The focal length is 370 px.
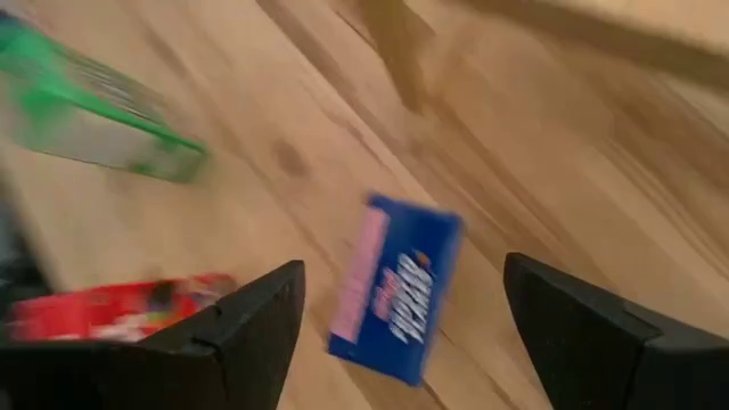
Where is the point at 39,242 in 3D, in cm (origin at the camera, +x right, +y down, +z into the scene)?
(-31.9, 3.5, 35.0)

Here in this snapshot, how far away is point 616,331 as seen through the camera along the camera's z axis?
2.48 inches

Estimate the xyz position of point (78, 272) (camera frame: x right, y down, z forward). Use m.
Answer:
(-0.271, 0.062, 0.336)

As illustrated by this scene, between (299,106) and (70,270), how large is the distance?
0.868 ft

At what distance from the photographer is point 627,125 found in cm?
24.6

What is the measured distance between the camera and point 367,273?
18.1cm

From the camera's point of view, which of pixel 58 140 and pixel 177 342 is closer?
pixel 177 342

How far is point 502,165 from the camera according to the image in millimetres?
262

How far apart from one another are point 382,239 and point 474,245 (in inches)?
4.13

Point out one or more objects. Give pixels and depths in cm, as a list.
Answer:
- blue cereal box [396,288]: 17.6 cm

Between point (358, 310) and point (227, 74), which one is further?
point (227, 74)

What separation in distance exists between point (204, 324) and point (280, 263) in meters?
0.23

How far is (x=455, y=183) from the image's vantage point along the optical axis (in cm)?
26.8

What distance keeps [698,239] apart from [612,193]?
5.7 cm

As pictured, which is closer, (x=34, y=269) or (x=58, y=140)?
(x=58, y=140)

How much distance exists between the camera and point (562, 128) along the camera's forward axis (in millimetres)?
255

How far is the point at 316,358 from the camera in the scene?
0.913 ft

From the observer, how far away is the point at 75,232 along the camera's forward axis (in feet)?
1.12
